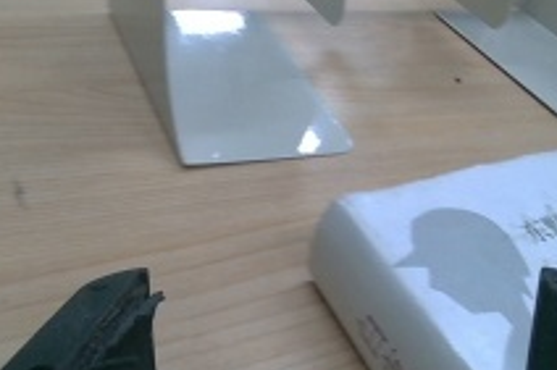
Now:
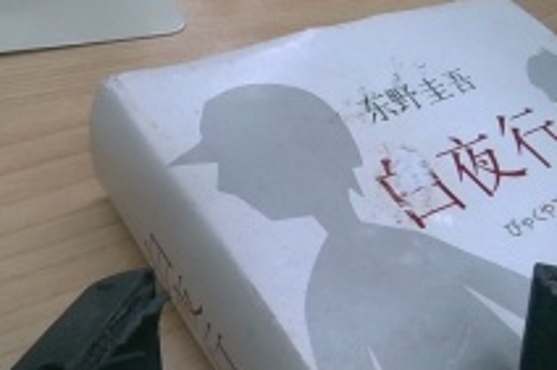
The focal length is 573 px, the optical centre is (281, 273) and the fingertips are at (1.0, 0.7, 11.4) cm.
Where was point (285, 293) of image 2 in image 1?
[488, 368]
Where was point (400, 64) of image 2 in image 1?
[550, 197]
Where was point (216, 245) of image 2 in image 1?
[432, 328]
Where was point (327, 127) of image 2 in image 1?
[501, 244]
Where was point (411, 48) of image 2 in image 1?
out of view
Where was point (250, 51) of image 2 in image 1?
[437, 181]
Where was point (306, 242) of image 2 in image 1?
[497, 331]
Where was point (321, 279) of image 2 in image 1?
[512, 359]
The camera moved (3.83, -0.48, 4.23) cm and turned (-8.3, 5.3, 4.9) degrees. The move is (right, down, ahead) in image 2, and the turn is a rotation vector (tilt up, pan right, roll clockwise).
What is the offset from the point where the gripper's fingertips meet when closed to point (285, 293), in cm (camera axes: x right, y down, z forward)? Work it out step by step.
Match in image 1: (488, 368)
Lens distortion: small
Without the rotation = (488, 368) rotated by (8.3, -5.3, -4.9) degrees = (431, 268)
Disparity in x = 431 - 285 = 146 px
Pixels from centre = 431 - 281 = 150 px
Depth = (focal length * move right - pixels from centre * move ahead) / disparity = (573 * 3.83 - 150 * 4.23) / 146 = (2194.59 - 634.5) / 146 = 1560.09 / 146 = 10.7 cm
Right of the camera = (x - centre x) * depth / focal length = (285 - 281) * 10.7 / 573 = 0.1 cm
Down from the camera = (y - centre y) * depth / focal length = (293 - 273) * 10.7 / 573 = 0.4 cm
From the fingertips = (right, down, depth) - fingertips = (0.1, 0.4, 10.7) - (1.0, 0.7, 11.4) = (-0.9, -0.3, -0.7) cm
Between the fingers? yes
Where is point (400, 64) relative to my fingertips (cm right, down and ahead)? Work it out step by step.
Match in image 1: (550, 197)
Lens distortion: small
Without the rotation = (550, 197) rotated by (8.3, -5.3, -4.9) degrees = (484, 94)
Disparity in x = 484 - 400 = 84 px
Pixels from centre = 484 - 281 = 203 px
Depth = (focal length * move right - pixels from centre * move ahead) / disparity = (573 * 3.83 - 203 * 4.23) / 84 = (2194.59 - 858.69) / 84 = 1335.9 / 84 = 15.9 cm
Right of the camera = (x - centre x) * depth / focal length = (400 - 281) * 15.9 / 573 = 3.3 cm
Down from the camera = (y - centre y) * depth / focal length = (64 - 273) * 15.9 / 573 = -5.8 cm
From the fingertips = (right, down, depth) - fingertips = (3.3, -5.8, 15.9) - (1.0, 0.7, 11.4) = (2.3, -6.5, 4.5) cm
Between the fingers? no
